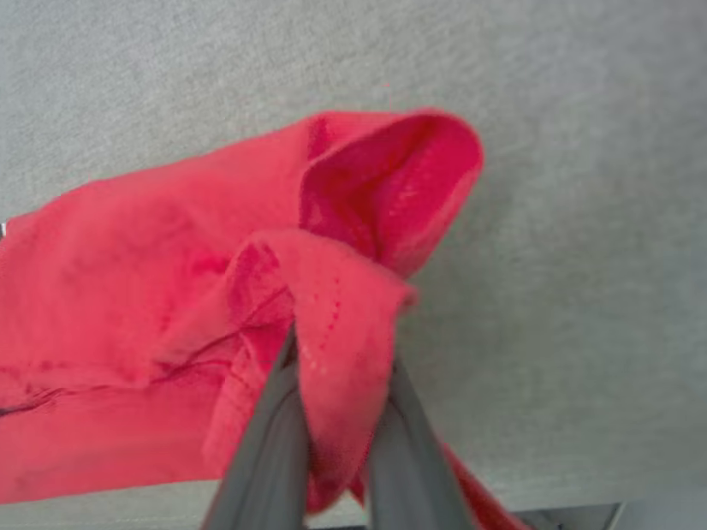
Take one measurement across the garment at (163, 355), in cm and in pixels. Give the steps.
Physical span ≈ 13.2 cm
Edges: (111, 179), (200, 477)
Apparent span = √((200 − 111)² + (477 − 179)²) = 311 px
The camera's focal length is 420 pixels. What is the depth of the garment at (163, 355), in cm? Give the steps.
Depth = focal length × physical span ÷ apparent span = 420 × 13.2 ÷ 311 = 17.8 cm
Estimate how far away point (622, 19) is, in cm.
12.2
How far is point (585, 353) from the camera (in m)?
0.128
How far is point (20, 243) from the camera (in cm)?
19.3
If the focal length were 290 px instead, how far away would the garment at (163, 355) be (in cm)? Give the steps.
Depth = focal length × physical span ÷ apparent span = 290 × 13.2 ÷ 311 = 12.3 cm
